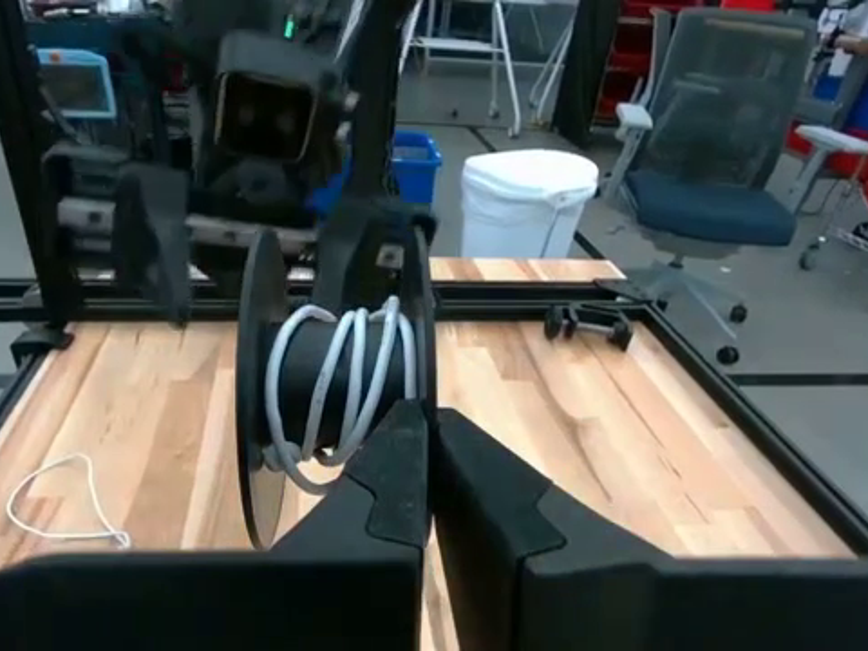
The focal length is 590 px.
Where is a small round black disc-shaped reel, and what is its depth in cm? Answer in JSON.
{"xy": [570, 319], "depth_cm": 71.0}
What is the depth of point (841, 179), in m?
2.731
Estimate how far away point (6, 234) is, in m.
2.481
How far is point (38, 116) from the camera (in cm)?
56.2
